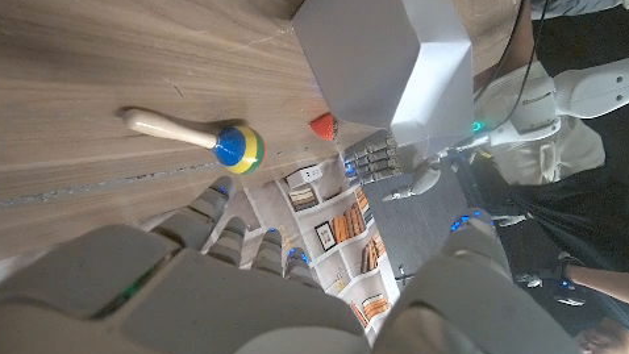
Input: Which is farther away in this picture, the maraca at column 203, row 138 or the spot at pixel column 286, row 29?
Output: The maraca at column 203, row 138
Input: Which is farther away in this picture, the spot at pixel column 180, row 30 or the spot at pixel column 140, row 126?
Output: The spot at pixel column 140, row 126
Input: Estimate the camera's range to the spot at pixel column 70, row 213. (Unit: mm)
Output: 384 mm
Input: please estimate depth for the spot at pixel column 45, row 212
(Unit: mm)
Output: 341 mm
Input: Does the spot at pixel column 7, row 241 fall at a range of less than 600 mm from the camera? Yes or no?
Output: Yes
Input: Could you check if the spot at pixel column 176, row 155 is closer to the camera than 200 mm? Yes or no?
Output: No
